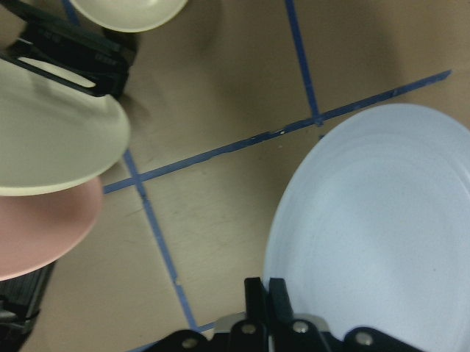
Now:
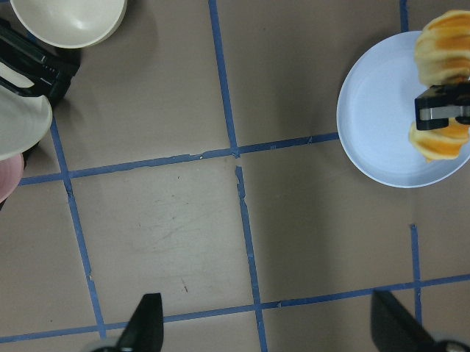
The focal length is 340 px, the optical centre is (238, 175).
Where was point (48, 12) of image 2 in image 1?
out of view
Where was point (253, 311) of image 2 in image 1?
hidden
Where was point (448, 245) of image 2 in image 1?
out of view
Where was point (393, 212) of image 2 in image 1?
hidden
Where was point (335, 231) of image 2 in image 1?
hidden
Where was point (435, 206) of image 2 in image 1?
out of view
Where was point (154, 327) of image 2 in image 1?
on the gripper
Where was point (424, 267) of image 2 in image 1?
out of view
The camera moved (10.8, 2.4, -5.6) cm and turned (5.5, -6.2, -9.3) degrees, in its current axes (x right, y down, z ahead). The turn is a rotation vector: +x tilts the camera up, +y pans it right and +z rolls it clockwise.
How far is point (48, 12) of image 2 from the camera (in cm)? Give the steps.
Same point in image 1: out of view, so can't triangulate
Estimated depth ≈ 42.4 cm
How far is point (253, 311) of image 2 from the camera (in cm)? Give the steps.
Same point in image 1: hidden, so can't triangulate
Estimated depth ≈ 52.1 cm
